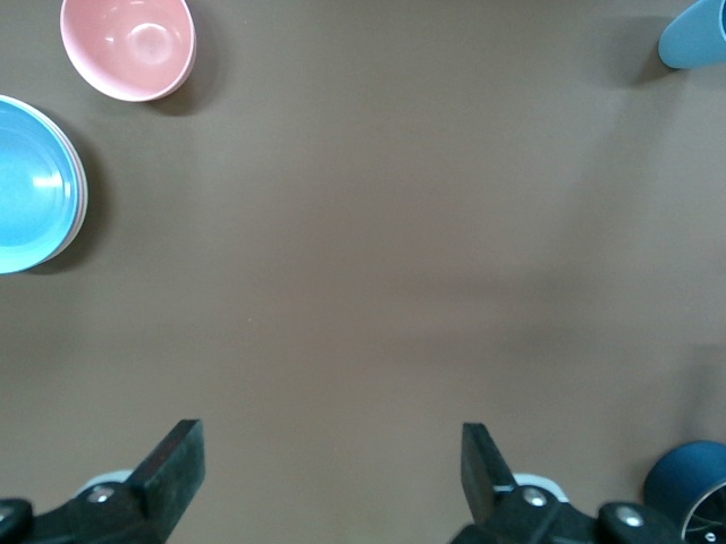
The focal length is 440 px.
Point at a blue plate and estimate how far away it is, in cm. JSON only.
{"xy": [41, 192], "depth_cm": 52.5}
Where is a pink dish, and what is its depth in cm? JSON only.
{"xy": [132, 48], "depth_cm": 49.2}
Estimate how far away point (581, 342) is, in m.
0.60
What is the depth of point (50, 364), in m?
0.58
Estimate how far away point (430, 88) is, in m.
0.52
